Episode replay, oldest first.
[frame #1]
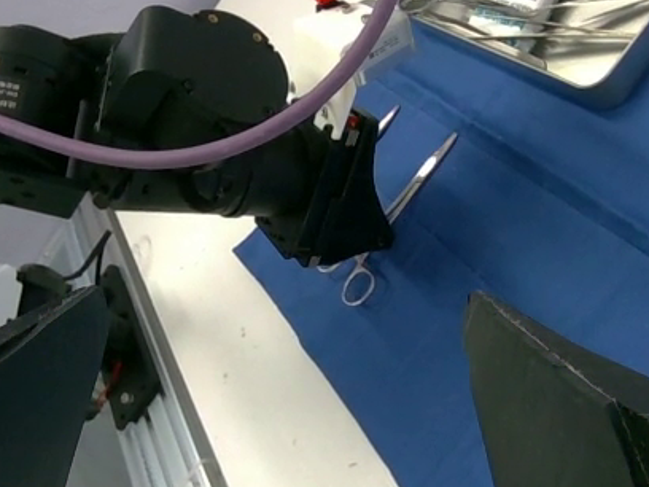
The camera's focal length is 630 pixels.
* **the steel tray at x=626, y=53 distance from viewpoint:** 35cm
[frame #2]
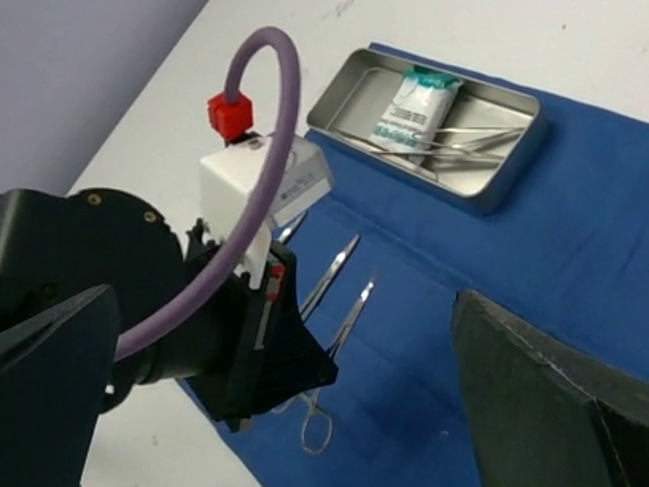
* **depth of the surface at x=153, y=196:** 70cm
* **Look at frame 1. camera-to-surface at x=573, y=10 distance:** 41cm
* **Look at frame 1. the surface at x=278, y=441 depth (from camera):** 48cm
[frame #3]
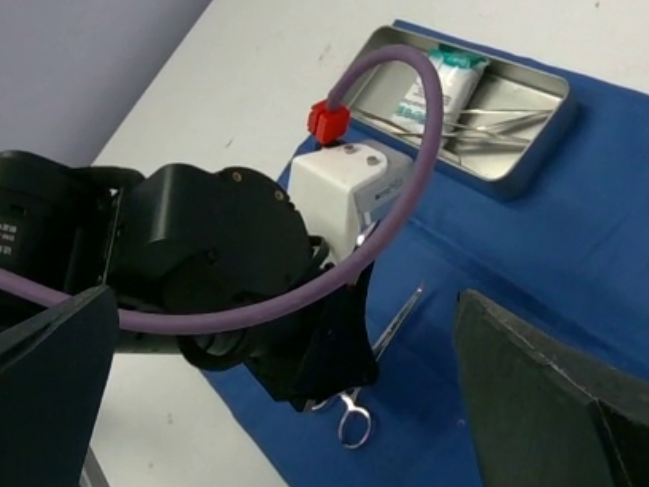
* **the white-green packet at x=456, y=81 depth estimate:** 48cm
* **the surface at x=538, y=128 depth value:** 45cm
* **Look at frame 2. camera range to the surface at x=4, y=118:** 76cm
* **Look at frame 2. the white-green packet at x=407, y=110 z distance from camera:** 51cm
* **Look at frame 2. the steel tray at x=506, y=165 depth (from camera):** 44cm
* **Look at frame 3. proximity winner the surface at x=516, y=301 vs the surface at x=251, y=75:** the surface at x=516, y=301
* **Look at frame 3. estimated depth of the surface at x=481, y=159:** 47cm
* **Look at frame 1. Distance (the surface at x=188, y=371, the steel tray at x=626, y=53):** 44cm
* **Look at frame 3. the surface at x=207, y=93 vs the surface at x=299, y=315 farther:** the surface at x=207, y=93
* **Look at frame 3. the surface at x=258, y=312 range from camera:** 24cm
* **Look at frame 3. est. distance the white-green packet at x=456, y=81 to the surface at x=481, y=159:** 6cm
